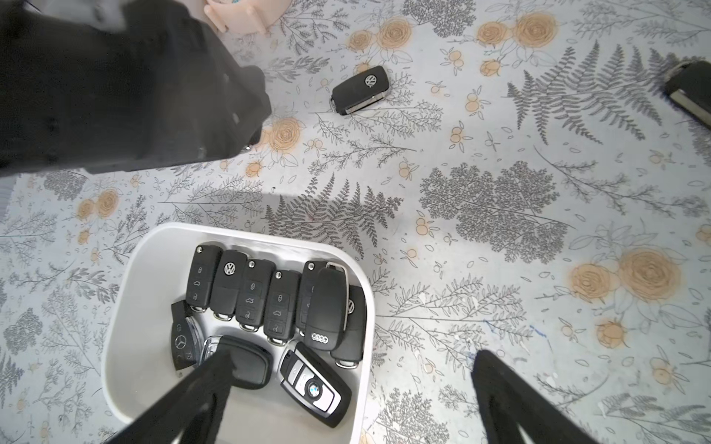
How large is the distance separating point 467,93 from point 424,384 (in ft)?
0.90

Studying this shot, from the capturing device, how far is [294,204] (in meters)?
0.29

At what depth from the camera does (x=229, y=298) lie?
26.4 cm

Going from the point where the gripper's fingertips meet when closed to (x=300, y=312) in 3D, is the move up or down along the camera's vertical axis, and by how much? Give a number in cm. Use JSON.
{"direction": "down", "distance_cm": 3.2}

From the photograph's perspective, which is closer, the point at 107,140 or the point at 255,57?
the point at 107,140

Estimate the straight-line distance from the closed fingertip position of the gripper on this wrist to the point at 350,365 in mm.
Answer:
153

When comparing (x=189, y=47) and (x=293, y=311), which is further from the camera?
(x=293, y=311)

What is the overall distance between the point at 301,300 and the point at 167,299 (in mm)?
163

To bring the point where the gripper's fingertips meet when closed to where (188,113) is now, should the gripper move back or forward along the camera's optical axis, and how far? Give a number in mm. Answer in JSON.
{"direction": "forward", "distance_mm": 25}

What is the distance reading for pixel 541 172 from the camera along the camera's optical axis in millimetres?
234

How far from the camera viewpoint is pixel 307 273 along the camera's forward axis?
24.9 cm

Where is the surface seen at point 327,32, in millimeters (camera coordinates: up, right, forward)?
(229, -31, 323)

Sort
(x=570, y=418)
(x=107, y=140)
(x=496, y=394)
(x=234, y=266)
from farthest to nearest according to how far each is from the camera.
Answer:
1. (x=234, y=266)
2. (x=570, y=418)
3. (x=107, y=140)
4. (x=496, y=394)

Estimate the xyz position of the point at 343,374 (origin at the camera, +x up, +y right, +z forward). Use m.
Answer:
(-0.134, -0.008, 0.234)

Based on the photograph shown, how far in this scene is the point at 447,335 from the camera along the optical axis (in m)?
0.23

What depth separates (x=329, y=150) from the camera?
29.0cm

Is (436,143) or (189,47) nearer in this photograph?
(189,47)

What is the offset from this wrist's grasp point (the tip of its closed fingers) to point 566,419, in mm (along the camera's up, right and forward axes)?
(3, 55, -31)

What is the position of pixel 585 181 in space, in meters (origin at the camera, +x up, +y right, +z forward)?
(0.034, 0.210, 0.224)

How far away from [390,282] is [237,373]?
174 mm

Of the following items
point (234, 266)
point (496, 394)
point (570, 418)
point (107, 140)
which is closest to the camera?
point (496, 394)

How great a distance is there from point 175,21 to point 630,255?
0.34m

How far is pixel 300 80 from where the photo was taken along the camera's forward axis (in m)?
0.32

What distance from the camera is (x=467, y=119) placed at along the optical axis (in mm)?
260

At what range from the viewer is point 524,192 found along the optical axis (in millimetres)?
234

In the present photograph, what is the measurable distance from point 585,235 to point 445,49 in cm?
22.4

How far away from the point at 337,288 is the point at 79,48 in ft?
0.64
